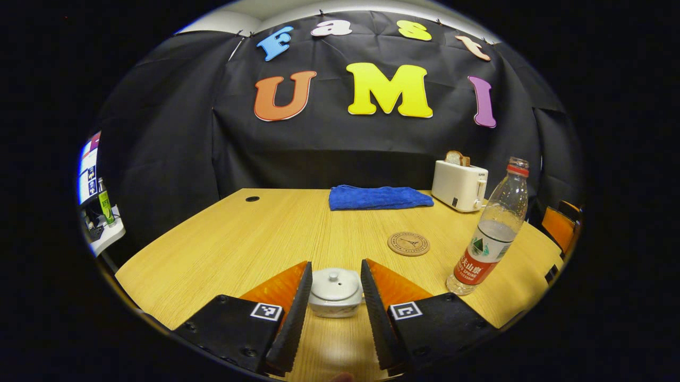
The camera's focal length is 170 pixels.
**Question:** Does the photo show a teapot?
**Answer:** Yes.

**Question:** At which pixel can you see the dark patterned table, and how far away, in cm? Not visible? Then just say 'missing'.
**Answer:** missing

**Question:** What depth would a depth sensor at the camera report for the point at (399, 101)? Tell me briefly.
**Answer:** Depth: 50.8 centimeters.

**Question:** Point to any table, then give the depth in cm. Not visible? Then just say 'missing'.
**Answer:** (255, 239), 29.6 centimeters

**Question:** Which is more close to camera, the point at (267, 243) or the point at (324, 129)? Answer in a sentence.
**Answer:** The nearer one is the point at (267, 243).

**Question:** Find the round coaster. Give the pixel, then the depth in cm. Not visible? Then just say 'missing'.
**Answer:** (408, 244), 28.3 centimeters

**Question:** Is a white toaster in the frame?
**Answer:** Yes.

